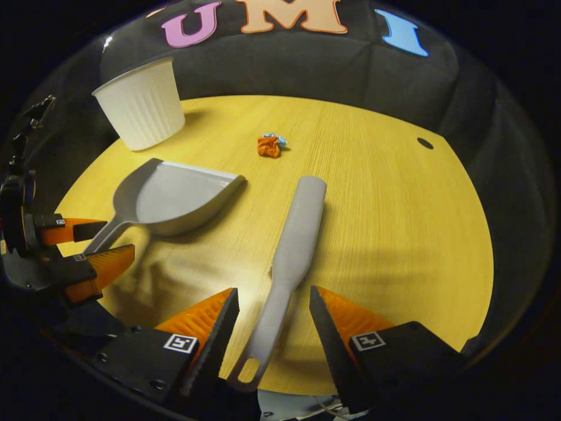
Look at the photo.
At what distance from the camera does the spot at pixel <197, 348> appear?
2.4 in
Answer this for the image: the spot at pixel <198, 361> closer to the camera than the spot at pixel <229, 324>? Yes or no?
Yes
Quick one: depth of the spot at pixel <288, 188>?
11.2 in
Is the spot at pixel <221, 303> set back farther from the camera than the spot at pixel <217, 352>? Yes or no?
Yes
